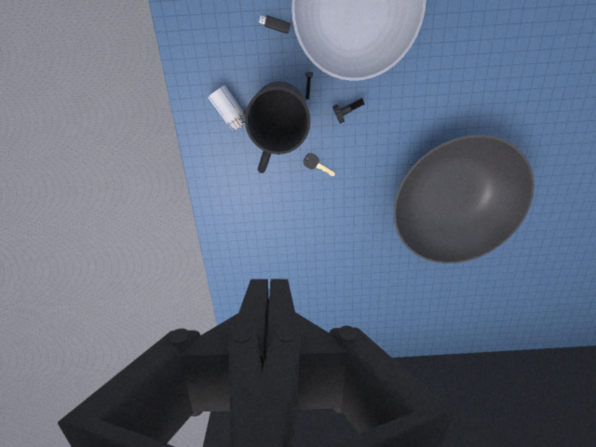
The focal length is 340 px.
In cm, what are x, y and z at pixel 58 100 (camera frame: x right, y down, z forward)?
(-71.6, -36.9, 101.5)

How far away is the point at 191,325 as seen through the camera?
4.618 feet

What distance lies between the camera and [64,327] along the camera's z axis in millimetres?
1397

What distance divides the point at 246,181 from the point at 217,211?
66 mm

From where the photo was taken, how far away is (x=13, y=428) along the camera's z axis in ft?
5.48

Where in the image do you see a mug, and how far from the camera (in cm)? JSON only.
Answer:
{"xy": [277, 120], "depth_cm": 44.4}

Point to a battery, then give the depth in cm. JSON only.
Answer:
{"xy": [227, 107], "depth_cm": 41.5}

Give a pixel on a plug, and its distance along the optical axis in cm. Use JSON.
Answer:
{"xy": [275, 23], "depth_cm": 39.4}

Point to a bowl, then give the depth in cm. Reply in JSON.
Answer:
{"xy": [357, 33], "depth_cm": 40.2}

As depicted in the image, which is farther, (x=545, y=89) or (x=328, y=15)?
(x=545, y=89)

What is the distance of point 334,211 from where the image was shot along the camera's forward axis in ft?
1.67

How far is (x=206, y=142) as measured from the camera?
45.8 centimetres

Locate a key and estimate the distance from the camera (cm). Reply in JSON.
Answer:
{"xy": [315, 163], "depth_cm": 47.0}

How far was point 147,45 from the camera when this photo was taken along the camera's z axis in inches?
37.67

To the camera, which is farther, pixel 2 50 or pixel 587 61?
pixel 2 50

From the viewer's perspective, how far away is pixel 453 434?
20.03 inches

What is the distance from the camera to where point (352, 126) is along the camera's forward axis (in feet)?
1.49

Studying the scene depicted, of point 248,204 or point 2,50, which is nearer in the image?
point 248,204

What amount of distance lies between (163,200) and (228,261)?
72.7 cm

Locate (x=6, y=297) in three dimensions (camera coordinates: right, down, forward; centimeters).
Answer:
(-113.5, 28.9, 132.5)

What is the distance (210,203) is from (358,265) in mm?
252

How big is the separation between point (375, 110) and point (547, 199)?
0.980 feet

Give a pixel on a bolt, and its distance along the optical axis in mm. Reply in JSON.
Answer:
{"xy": [346, 109], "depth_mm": 427}
